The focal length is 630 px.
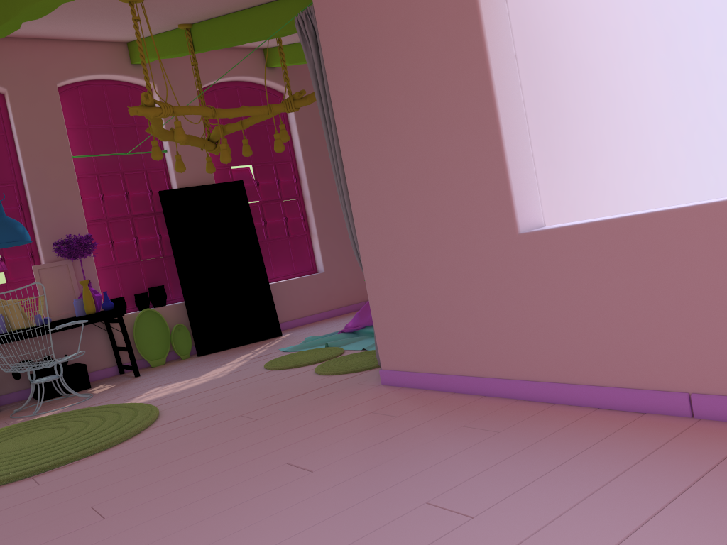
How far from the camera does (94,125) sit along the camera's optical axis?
7.99 metres

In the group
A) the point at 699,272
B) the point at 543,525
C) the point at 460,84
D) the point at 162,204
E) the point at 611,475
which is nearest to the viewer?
the point at 543,525

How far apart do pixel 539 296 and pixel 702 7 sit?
334 centimetres

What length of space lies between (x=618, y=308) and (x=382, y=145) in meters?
1.85

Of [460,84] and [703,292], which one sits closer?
[703,292]

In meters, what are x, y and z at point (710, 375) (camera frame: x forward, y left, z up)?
(2.70, -1.49, -0.41)

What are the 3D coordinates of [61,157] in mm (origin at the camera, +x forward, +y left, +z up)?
(7535, 3615, 1459)

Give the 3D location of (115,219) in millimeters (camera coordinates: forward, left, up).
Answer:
(8065, 3179, 771)

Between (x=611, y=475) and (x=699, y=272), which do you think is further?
(x=699, y=272)

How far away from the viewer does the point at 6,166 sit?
7.37 meters

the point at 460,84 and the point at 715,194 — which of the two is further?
the point at 715,194

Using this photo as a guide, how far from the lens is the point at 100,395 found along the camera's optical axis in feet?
21.0

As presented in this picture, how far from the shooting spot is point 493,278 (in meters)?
3.55

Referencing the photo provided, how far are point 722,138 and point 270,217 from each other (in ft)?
20.0

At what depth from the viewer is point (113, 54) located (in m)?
7.98

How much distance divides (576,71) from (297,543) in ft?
10.5

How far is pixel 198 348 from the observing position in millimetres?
8004

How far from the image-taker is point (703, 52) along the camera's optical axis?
16.4ft

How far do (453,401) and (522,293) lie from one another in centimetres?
81

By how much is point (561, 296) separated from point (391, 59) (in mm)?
1792

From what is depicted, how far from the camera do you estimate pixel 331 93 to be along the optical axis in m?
4.40

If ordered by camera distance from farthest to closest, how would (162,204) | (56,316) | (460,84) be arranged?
(162,204)
(56,316)
(460,84)

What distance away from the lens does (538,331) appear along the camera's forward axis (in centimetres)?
337
